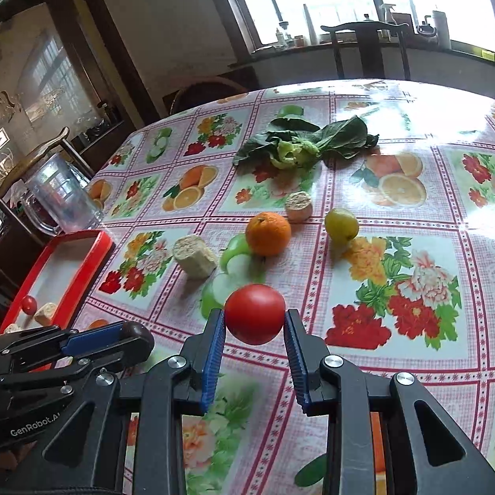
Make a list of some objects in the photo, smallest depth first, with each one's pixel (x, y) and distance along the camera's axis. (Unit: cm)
1. red cherry tomato: [254, 313]; 11.1 cm
2. orange fruit: [267, 234]; 17.9 cm
3. beige food chunk: [190, 252]; 18.0 cm
4. orange fruit: [399, 189]; 19.3 cm
5. beige food chunk: [298, 206]; 19.9 cm
6. orange fruit: [411, 165]; 20.0 cm
7. orange fruit: [381, 165]; 21.6 cm
8. green leafy vegetable: [290, 140]; 26.9 cm
9. clear plastic pitcher: [54, 185]; 27.9 cm
10. orange fruit: [187, 197]; 30.0 cm
11. orange fruit: [168, 205]; 30.5 cm
12. orange fruit: [209, 174]; 31.6 cm
13. orange fruit: [192, 177]; 32.6 cm
14. dark wooden chair: [204, 90]; 141.4 cm

